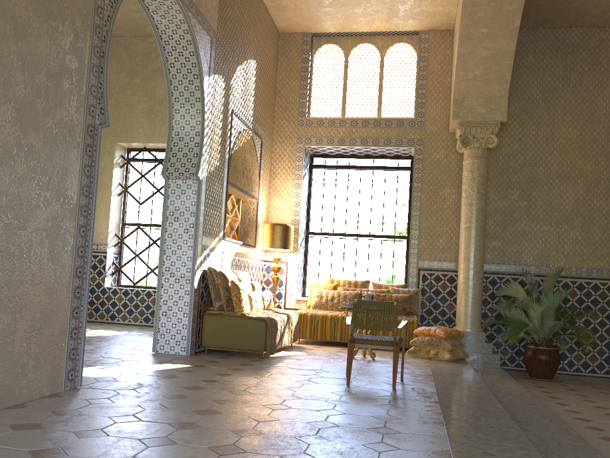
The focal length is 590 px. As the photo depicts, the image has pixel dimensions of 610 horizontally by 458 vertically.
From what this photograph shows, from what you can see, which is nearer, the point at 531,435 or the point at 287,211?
the point at 531,435

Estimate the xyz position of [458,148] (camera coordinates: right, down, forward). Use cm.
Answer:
(371, -194, 1437)

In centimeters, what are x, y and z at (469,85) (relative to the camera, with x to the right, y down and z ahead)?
(372, -324, 1349)

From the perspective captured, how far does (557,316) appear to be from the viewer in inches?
501

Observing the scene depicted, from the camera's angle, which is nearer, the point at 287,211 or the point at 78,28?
the point at 78,28

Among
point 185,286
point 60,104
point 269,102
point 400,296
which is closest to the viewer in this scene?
point 60,104

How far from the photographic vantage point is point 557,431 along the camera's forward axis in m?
6.87

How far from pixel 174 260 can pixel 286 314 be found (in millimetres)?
2844

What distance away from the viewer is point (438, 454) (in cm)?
492

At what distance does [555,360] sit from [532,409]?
4618 mm

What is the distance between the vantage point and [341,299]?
14.0 metres

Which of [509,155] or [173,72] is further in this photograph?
[509,155]

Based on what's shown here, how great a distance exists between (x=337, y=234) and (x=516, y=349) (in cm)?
538

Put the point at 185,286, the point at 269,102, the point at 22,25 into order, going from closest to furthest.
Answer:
the point at 22,25, the point at 185,286, the point at 269,102

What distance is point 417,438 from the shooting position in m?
5.42

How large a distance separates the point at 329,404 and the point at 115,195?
11.6 m

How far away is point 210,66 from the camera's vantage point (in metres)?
10.8

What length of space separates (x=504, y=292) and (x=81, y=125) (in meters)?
9.85

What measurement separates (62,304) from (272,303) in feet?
21.8

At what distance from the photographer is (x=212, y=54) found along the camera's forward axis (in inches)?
427

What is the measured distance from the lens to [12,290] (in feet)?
18.6

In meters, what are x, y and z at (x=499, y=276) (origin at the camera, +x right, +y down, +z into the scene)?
(4.69, 1.14, 14.18)

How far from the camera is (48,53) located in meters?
6.13
